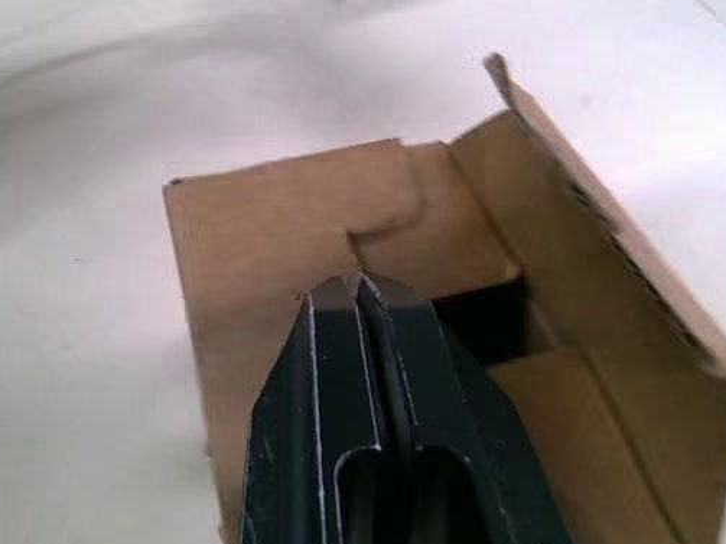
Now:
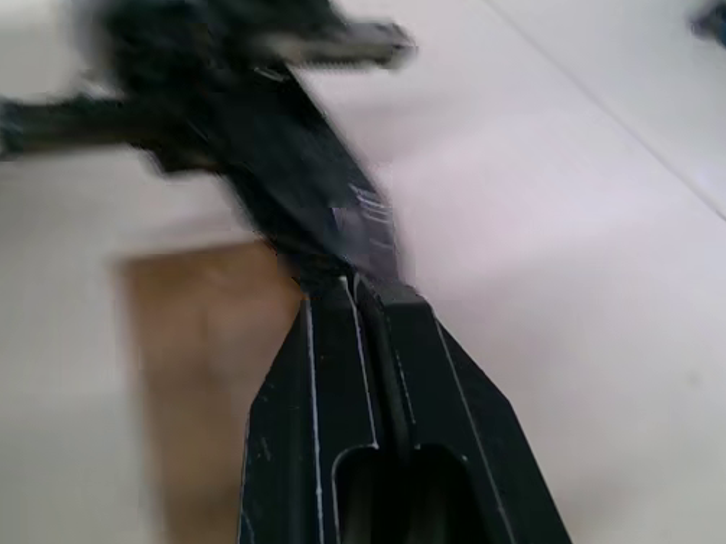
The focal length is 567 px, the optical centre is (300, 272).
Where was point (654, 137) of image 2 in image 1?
out of view
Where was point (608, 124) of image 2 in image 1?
[724, 37]
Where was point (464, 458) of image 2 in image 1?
on the gripper
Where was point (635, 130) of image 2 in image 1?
out of view
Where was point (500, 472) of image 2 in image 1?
on the gripper
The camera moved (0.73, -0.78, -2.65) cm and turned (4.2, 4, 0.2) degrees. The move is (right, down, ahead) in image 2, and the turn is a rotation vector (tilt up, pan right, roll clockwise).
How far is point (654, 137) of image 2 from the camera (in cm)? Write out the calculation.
Match in image 1: out of view, so can't triangulate
Depth by eye ≈ 27.7 cm
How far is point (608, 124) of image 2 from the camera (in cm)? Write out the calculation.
Match in image 1: (724, 37)
Lens distortion: too large to triangulate
Depth by eye ≈ 28.0 cm
